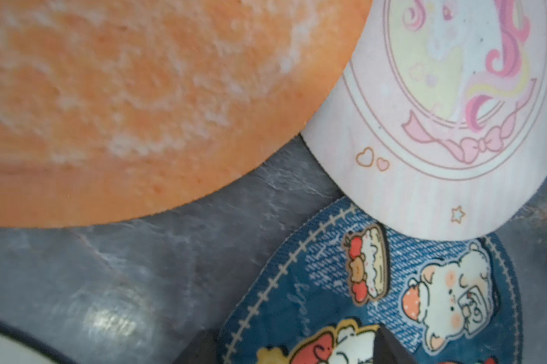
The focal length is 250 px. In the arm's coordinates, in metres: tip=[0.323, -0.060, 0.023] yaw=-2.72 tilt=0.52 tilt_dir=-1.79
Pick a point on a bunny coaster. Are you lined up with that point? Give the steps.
Bunny coaster: pixel (349, 277)
Going straight down, the gripper lands at: (284, 338)
Error right in the image: about 0.028 m
Error up in the image: about 0.019 m
Image right, in the arm's axes = (cos(yaw), sin(yaw)) = (cos(-2.72), sin(-2.72)) = (-0.912, -0.409)
Image up, in the arm's axes = (-sin(yaw), cos(yaw)) = (0.409, -0.912)
Move = error right * image right + error up * image up = 0.028 * (-0.912, -0.409) + 0.019 * (0.409, -0.912) = (-0.018, -0.029) m
Target = tip + move = (0.323, -0.060) + (-0.018, -0.029) = (0.305, -0.089) m
Distance to move = sqrt((-0.018)^2 + (-0.029)^2) = 0.034 m
Lined up (within 0.02 m)? 0.034 >= 0.02, so no
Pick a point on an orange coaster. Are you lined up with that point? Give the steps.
Orange coaster: pixel (110, 96)
Going straight down, the gripper lands at: (284, 338)
Error right in the image: about -0.056 m
Error up in the image: about 0.081 m
Image right, in the arm's axes = (cos(yaw), sin(yaw)) = (cos(-2.72), sin(-2.72)) = (-0.912, -0.409)
Image up, in the arm's axes = (-sin(yaw), cos(yaw)) = (0.409, -0.912)
Move = error right * image right + error up * image up = -0.056 * (-0.912, -0.409) + 0.081 * (0.409, -0.912) = (0.084, -0.051) m
Target = tip + move = (0.323, -0.060) + (0.084, -0.051) = (0.407, -0.111) m
Distance to move = sqrt(0.084^2 + (-0.051)^2) = 0.098 m
Lined up (within 0.02 m)? 0.098 >= 0.02, so no
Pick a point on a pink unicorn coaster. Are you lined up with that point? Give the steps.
Pink unicorn coaster: pixel (437, 132)
Going straight down, the gripper lands at: (284, 338)
Error right in the image: about 0.075 m
Error up in the image: about 0.078 m
Image right, in the arm's axes = (cos(yaw), sin(yaw)) = (cos(-2.72), sin(-2.72)) = (-0.912, -0.409)
Image up, in the arm's axes = (-sin(yaw), cos(yaw)) = (0.409, -0.912)
Move = error right * image right + error up * image up = 0.075 * (-0.912, -0.409) + 0.078 * (0.409, -0.912) = (-0.036, -0.102) m
Target = tip + move = (0.323, -0.060) + (-0.036, -0.102) = (0.287, -0.162) m
Distance to move = sqrt((-0.036)^2 + (-0.102)^2) = 0.108 m
Lined up (within 0.02 m)? 0.108 >= 0.02, so no
